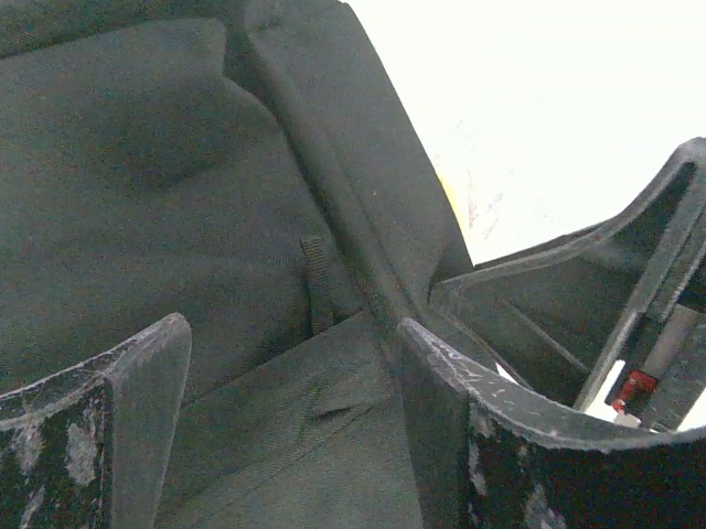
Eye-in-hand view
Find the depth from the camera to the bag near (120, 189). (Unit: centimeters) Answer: 16.8 cm
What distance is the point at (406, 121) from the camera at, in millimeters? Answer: 244 mm
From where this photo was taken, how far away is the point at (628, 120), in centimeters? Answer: 31.7 cm
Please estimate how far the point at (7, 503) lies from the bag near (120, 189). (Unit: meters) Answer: 0.133 m
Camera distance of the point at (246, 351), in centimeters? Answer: 18.2 cm
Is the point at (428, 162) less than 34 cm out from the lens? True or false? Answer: true
